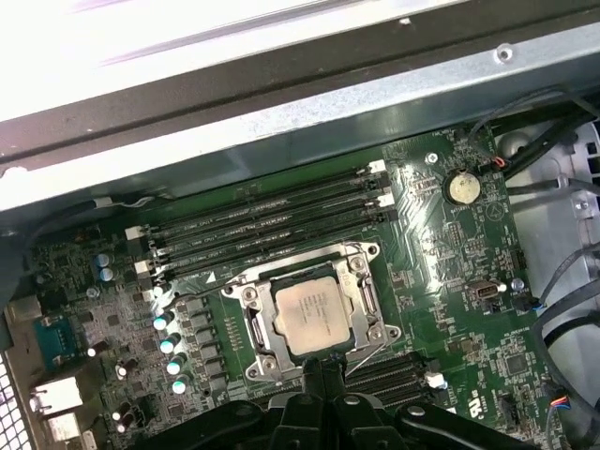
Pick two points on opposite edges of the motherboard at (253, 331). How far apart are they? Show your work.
True span ≈ 30.9 cm
Edges: (46, 369), (527, 281)
Apparent span = √((527 - 46)² + (369 - 281)²) = 489 px
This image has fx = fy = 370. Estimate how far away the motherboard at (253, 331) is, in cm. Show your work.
Depth = focal length · true span / apparent span = 370 · 30.9 / 489 = 23.4 cm
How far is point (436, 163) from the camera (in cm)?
23.9
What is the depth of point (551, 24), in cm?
8.5
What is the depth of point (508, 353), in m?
0.247
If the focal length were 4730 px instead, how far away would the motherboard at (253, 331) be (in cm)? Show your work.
Depth = focal length · true span / apparent span = 4730 · 30.9 / 489 = 298.9 cm
